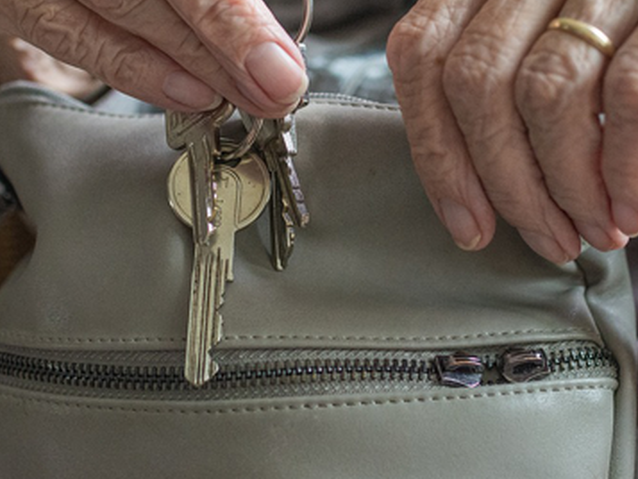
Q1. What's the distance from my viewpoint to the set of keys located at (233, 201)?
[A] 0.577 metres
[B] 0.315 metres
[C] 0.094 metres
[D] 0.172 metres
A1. [B]

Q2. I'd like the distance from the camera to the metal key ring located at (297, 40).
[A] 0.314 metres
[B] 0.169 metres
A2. [A]

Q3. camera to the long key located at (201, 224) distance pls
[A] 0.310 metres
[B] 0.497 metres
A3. [A]

